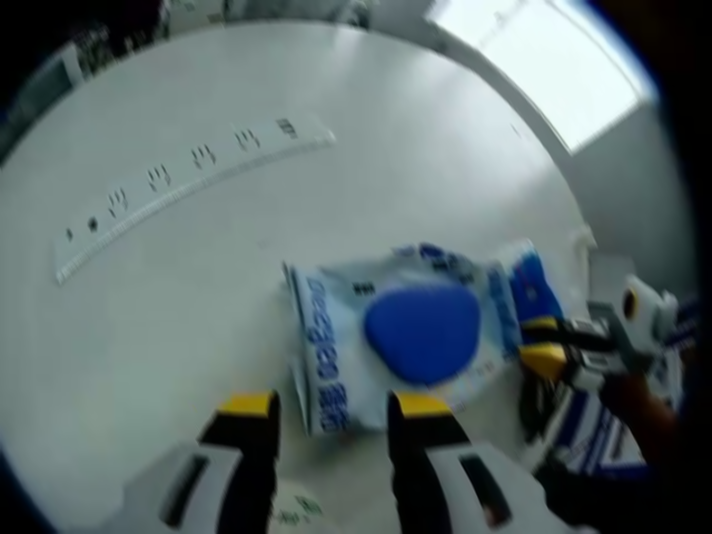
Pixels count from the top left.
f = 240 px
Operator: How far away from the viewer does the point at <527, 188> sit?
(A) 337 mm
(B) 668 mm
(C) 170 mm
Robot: A
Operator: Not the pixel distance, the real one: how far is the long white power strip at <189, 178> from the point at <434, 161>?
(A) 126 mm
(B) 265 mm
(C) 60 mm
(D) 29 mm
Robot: B
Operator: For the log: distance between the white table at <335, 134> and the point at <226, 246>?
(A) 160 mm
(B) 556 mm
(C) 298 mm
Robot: A
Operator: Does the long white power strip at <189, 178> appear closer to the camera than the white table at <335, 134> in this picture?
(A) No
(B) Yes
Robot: B
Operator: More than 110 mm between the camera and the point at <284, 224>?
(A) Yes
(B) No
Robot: A
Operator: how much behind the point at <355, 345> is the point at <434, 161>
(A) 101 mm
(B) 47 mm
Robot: A
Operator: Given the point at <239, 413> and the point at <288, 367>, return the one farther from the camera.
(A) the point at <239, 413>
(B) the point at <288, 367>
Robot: B
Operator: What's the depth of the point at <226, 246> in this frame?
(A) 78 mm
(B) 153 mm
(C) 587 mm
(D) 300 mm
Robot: B
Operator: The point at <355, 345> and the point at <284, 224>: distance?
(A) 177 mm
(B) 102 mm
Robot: B
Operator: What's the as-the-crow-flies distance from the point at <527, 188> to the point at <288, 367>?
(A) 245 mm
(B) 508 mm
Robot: B
